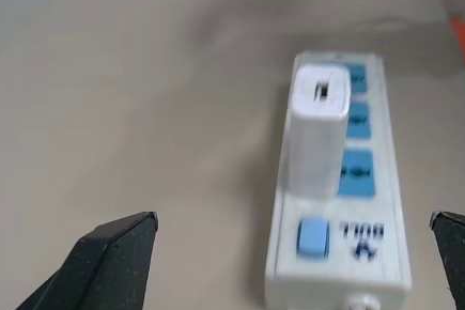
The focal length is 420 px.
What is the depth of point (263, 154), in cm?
21.9
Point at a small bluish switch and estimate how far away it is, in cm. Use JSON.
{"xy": [311, 238], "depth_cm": 15.4}
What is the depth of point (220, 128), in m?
0.23
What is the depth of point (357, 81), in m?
0.22
